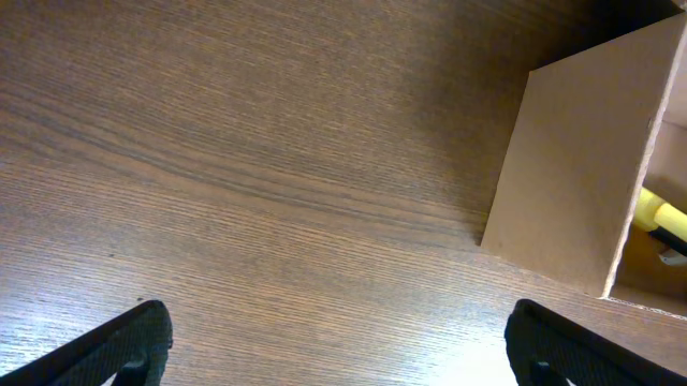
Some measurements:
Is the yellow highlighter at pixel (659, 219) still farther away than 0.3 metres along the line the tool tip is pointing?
No
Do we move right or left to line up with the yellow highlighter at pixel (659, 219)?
Relative to my fingers, the yellow highlighter at pixel (659, 219) is on my right.
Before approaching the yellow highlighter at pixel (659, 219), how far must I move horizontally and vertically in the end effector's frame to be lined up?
In the end effector's frame, pointing the fingers straight at the yellow highlighter at pixel (659, 219) calls for a shift of 0.230 metres to the right and 0.055 metres down.
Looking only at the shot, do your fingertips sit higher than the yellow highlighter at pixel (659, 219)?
No.
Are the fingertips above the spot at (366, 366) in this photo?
Yes.
